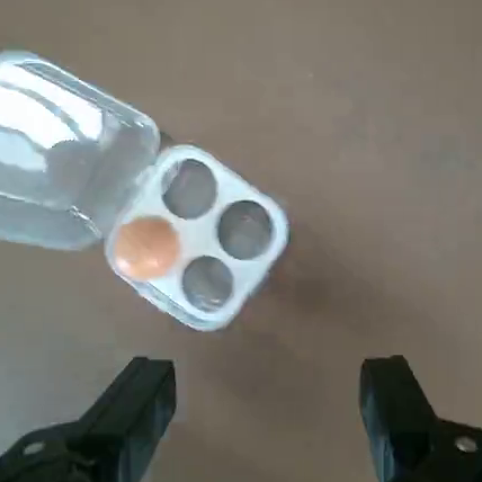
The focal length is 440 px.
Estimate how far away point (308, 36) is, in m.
0.303
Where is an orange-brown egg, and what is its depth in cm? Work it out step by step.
Pixel: (145, 249)
Edges: (114, 253), (179, 242)
Apparent size = √((179 - 114)² + (253 - 242)²) = 66 px
True size ≈ 4.1 cm
Depth = focal length × true size / apparent size = 440 × 4.1 / 66 = 27.3 cm
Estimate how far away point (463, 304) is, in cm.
31.5
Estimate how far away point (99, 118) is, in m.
0.271
